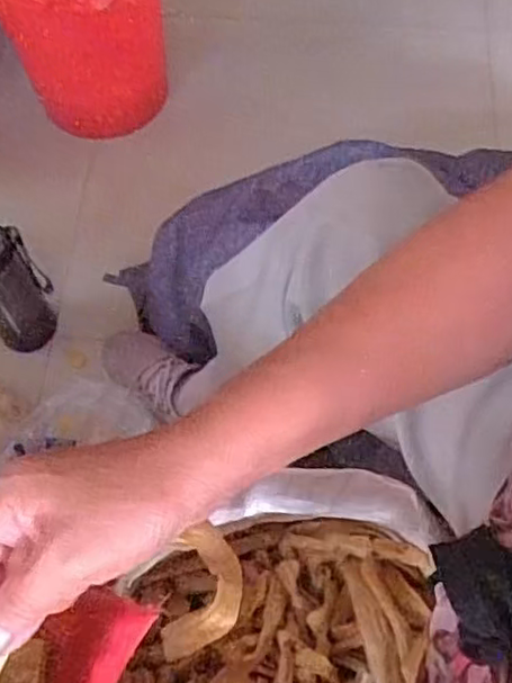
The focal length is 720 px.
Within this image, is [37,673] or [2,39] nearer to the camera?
[37,673]

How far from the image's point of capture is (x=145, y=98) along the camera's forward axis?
1030 mm

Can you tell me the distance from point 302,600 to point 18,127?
2.550 ft

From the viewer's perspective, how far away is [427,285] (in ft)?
1.053

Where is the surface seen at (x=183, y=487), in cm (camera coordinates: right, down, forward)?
(-2.9, 6.0, 29.5)

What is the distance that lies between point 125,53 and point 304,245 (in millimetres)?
547

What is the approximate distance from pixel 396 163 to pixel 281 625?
37.6 centimetres

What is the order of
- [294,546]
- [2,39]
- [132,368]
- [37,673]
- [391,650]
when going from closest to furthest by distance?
[37,673]
[391,650]
[294,546]
[132,368]
[2,39]

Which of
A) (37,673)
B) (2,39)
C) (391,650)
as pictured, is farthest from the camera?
(2,39)

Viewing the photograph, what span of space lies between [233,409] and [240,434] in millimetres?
11

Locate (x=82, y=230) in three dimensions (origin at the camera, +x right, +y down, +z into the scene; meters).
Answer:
(-0.282, -0.181, 1.191)

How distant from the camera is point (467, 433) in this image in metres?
0.453

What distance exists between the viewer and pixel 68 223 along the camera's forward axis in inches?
45.97

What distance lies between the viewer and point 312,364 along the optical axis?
1.032 feet

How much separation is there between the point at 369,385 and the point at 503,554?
0.309 feet

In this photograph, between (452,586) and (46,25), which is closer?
(452,586)

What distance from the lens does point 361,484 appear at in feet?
1.696

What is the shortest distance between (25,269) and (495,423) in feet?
1.826

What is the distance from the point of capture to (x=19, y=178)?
42.71 inches

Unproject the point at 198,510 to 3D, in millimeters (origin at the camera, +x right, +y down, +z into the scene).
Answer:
(-24, 70, 298)

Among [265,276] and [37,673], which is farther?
[265,276]

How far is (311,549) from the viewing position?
0.623 m

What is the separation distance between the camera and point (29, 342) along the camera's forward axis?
887mm
